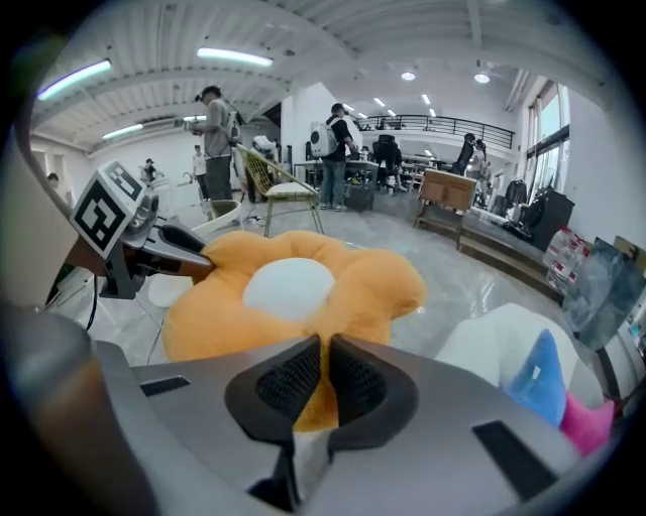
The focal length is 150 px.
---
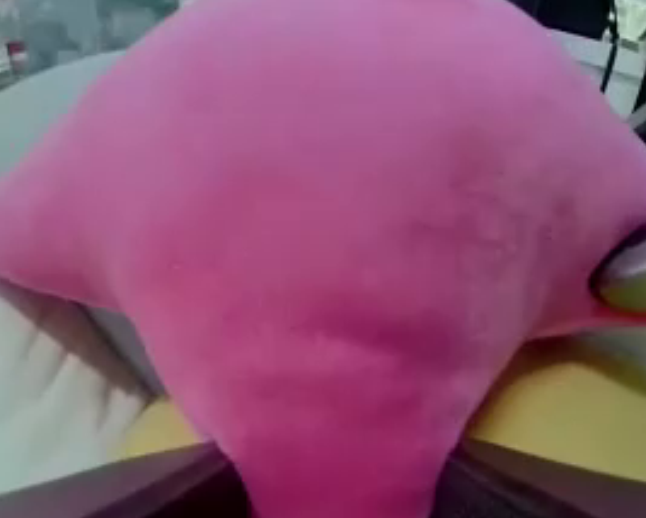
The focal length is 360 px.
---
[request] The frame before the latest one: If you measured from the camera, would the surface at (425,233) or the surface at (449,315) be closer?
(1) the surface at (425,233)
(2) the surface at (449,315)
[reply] (2) the surface at (449,315)
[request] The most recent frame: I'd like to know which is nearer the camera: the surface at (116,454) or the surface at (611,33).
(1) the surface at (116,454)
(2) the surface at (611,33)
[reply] (1) the surface at (116,454)
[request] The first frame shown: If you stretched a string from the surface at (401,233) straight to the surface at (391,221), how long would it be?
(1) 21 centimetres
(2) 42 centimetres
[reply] (2) 42 centimetres
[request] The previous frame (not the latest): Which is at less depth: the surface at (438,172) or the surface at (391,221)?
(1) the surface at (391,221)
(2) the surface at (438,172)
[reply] (2) the surface at (438,172)
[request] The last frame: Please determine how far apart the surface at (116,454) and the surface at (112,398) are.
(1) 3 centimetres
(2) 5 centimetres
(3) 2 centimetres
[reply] (1) 3 centimetres
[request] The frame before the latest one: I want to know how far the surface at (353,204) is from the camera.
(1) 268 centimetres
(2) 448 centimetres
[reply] (1) 268 centimetres
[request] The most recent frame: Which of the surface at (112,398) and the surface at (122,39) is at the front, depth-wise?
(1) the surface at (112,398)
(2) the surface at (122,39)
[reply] (1) the surface at (112,398)
